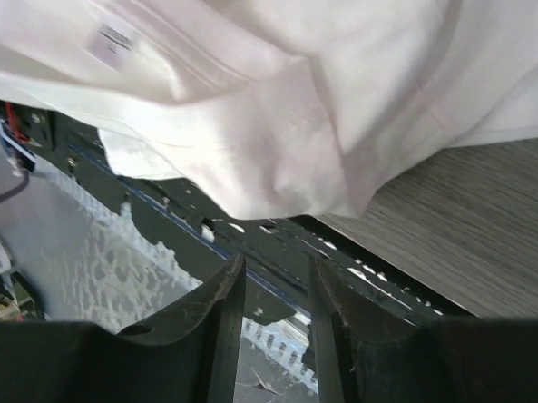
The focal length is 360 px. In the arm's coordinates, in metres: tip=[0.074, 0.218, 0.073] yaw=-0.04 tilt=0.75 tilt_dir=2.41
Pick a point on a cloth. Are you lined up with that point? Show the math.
Cloth: pixel (290, 106)
Spot straight below the gripper: (345, 214)
Error right in the picture ≈ -0.003 m
Error up in the picture ≈ 0.061 m
Picture right, in the arm's axes = (cos(yaw), sin(yaw)) = (cos(-0.04), sin(-0.04)) = (0.999, -0.040)
Picture up, in the arm's axes = (-sin(yaw), cos(yaw)) = (0.040, 0.999)
Move = error right * picture right + error up * picture up = -0.003 * (0.999, -0.040) + 0.061 * (0.040, 0.999) = (-0.001, 0.061) m
New position = tip + move = (0.074, 0.218) + (-0.001, 0.061) = (0.073, 0.279) m
Length of the move = sqrt((-0.001)^2 + 0.061^2) = 0.061 m
Lined up (within 0.02 m)? 0.061 >= 0.02, so no
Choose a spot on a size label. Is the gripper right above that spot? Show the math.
Size label: pixel (113, 43)
Spot straight below the gripper: (345, 214)
Error right in the picture ≈ -0.069 m
Error up in the picture ≈ 0.084 m
Picture right, in the arm's axes = (cos(yaw), sin(yaw)) = (cos(-0.04), sin(-0.04)) = (0.999, -0.040)
Picture up, in the arm's axes = (-sin(yaw), cos(yaw)) = (0.040, 0.999)
Move = error right * picture right + error up * picture up = -0.069 * (0.999, -0.040) + 0.084 * (0.040, 0.999) = (-0.066, 0.087) m
New position = tip + move = (0.074, 0.218) + (-0.066, 0.087) = (0.008, 0.305) m
Length of the move = sqrt((-0.066)^2 + 0.087^2) = 0.109 m
Lined up (within 0.02 m)? 0.109 >= 0.02, so no
